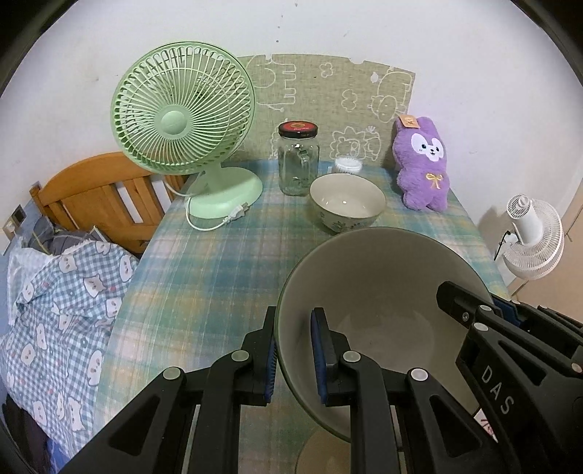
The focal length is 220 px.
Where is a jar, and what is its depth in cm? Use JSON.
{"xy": [298, 159], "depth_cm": 37.1}
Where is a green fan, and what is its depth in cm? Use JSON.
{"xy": [182, 113], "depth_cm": 21.2}
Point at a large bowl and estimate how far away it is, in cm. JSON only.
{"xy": [383, 288], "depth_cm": 14.7}
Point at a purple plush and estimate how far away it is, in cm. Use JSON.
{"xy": [423, 164], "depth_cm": 38.0}
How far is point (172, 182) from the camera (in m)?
0.52
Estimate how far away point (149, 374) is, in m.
0.22
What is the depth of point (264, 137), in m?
0.48
